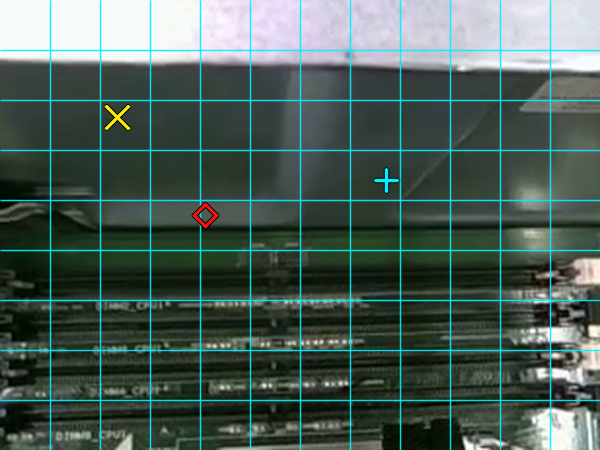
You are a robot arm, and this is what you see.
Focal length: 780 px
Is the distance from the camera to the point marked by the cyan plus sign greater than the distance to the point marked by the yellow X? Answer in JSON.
{"result": true}
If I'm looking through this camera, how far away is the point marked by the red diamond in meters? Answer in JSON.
{"result_m": 0.187}
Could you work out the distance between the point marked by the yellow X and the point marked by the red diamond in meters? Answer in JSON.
{"result_m": 0.071}
